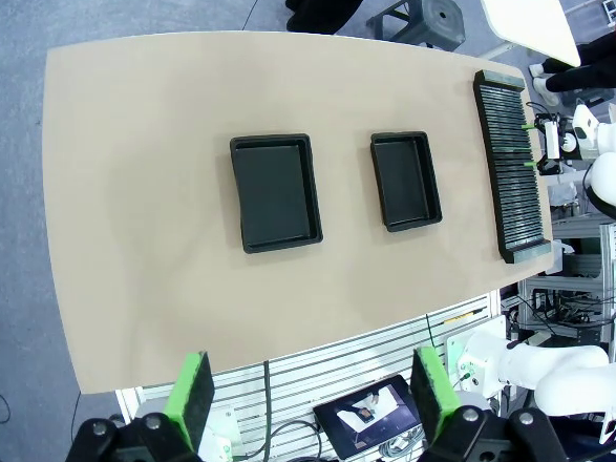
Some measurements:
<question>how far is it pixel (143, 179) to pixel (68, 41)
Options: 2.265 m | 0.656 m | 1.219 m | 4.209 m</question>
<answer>1.219 m</answer>
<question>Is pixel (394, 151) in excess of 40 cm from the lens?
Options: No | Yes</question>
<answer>Yes</answer>
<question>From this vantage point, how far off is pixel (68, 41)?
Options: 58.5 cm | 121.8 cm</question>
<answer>121.8 cm</answer>
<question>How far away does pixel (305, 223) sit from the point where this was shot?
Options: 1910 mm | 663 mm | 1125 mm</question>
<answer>663 mm</answer>
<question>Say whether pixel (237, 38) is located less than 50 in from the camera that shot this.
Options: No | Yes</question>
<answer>Yes</answer>
